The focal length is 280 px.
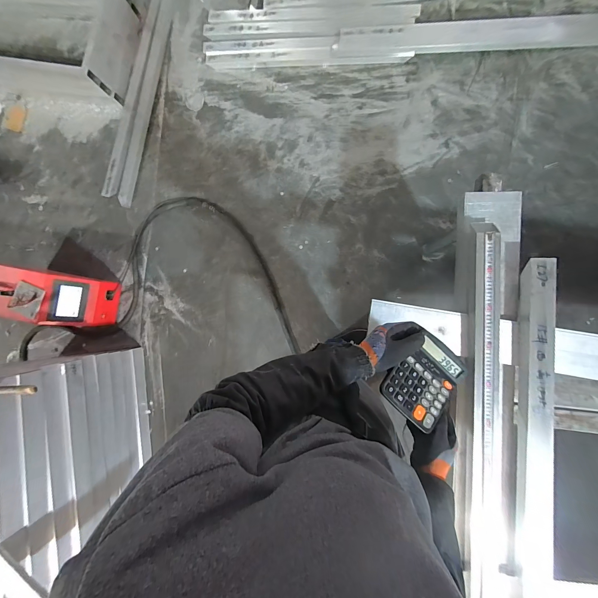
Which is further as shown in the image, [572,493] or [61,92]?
[61,92]

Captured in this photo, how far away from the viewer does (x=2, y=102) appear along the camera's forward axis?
64.59 inches

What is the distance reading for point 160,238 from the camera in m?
1.566

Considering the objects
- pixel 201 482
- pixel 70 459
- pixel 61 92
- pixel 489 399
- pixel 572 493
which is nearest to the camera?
pixel 201 482

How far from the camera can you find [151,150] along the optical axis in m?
1.567

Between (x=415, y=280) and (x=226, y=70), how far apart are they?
1.559 m

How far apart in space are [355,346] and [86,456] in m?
1.342

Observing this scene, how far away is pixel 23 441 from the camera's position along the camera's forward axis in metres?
0.971

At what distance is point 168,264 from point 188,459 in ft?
5.093

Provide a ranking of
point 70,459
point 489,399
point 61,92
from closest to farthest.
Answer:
point 489,399
point 70,459
point 61,92

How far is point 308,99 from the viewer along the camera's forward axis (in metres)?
1.520

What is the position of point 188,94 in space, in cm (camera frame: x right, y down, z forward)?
(-62.7, -116.0, 156.4)

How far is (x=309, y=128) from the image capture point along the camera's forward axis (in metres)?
1.513

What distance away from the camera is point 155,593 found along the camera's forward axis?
13.9cm

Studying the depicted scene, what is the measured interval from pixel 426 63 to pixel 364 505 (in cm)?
201.9

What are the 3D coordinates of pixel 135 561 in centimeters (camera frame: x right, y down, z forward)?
(-8.9, 14.2, 14.9)

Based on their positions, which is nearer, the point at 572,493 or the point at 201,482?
the point at 201,482

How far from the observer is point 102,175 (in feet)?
5.380

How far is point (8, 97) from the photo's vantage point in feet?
5.373

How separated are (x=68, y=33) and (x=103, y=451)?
7.529 ft

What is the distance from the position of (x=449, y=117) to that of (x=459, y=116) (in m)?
0.052

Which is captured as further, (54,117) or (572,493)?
(54,117)

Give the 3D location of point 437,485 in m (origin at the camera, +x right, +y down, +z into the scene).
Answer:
(0.241, 0.324, 0.478)
